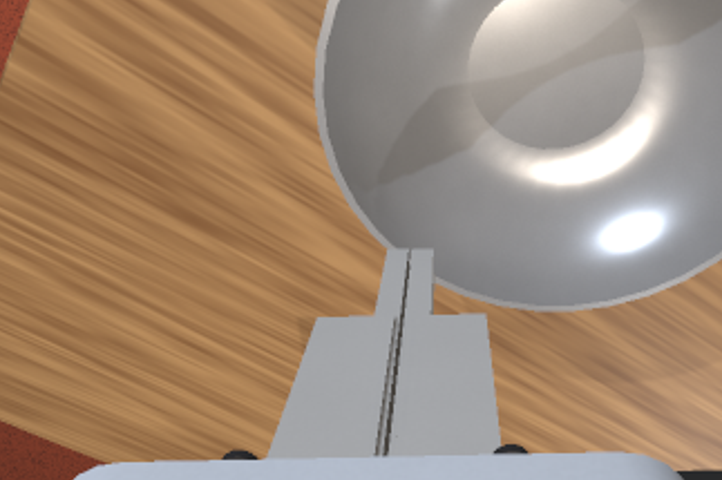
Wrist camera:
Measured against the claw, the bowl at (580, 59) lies right.
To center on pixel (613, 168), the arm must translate right.
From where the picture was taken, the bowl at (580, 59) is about 24.4 centimeters away.
